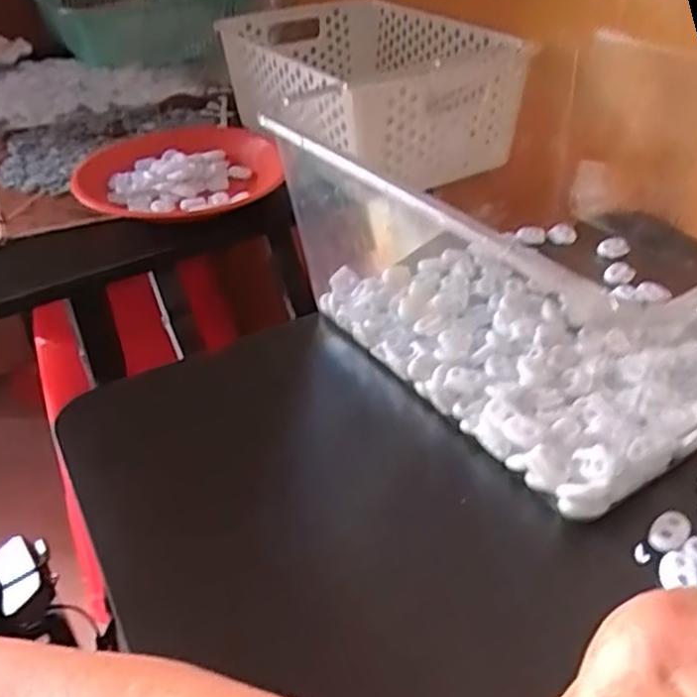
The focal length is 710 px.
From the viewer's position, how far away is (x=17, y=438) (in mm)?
1613

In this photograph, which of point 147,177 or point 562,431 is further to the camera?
point 147,177

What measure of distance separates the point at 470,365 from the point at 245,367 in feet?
0.506

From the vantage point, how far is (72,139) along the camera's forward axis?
82.4 cm

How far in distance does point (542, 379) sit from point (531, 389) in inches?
0.45

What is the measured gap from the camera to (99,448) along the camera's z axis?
474 mm

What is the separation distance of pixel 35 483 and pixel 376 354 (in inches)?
57.22

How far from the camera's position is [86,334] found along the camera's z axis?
60.4 cm

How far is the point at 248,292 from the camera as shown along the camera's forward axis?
2.640 ft

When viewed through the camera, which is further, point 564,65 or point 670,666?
point 564,65

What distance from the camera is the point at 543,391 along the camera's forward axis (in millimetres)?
405

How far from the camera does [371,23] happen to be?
33.63 inches

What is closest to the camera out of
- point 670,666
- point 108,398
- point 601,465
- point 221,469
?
point 670,666

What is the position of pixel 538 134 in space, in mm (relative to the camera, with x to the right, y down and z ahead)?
(173, -195, 647)

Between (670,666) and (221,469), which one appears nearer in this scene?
(670,666)

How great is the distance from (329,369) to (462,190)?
0.975ft

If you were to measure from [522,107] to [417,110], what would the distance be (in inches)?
4.65

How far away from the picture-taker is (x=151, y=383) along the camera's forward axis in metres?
0.460

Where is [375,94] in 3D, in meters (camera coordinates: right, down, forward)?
(0.022, -0.204, 0.572)

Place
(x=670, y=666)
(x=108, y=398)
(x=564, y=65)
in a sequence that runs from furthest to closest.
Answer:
(x=564, y=65)
(x=108, y=398)
(x=670, y=666)

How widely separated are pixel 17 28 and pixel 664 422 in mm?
1024

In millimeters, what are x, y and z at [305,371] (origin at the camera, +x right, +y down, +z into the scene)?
(-30, 16, 505)

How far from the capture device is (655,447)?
0.361 metres
